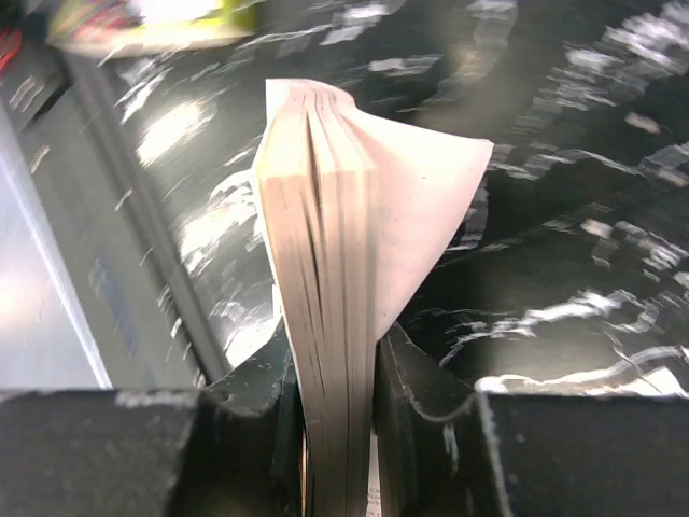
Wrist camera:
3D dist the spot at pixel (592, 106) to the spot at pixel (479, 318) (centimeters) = 11.8
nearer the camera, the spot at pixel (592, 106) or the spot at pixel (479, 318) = spot at pixel (592, 106)
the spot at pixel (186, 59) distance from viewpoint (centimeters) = 29.4
